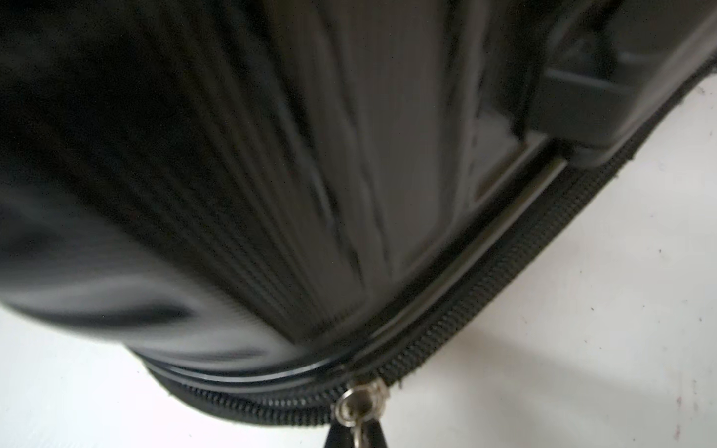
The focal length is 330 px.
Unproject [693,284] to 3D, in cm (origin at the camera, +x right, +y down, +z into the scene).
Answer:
(17.4, 3.0, 18.0)

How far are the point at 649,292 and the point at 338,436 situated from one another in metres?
0.187

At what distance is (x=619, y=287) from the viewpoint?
183 mm

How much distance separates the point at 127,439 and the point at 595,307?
26.5 centimetres

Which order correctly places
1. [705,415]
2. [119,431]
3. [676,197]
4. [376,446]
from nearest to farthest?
[376,446], [705,415], [119,431], [676,197]

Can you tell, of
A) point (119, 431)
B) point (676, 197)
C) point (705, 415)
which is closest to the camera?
point (705, 415)

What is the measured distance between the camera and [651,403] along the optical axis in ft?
0.512

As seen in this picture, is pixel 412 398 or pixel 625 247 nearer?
pixel 412 398

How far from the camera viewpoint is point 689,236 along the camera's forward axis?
0.193 m

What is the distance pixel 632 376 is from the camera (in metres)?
0.163

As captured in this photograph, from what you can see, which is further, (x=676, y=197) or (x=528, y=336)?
(x=676, y=197)

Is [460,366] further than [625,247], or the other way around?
[625,247]

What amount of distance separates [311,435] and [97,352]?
5.93 inches

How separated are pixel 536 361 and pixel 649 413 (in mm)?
49

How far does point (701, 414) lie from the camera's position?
0.499 feet

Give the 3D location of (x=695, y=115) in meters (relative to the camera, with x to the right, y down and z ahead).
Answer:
(0.219, -0.065, 0.232)

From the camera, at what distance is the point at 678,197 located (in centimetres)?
20.5

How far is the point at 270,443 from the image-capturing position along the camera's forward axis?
6.48 inches

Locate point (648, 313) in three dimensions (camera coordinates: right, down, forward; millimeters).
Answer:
(148, 44, 175)

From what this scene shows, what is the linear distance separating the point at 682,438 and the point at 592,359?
0.138ft

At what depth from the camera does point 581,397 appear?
160 mm

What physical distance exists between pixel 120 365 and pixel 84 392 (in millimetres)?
24

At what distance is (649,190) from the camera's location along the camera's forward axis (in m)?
0.209
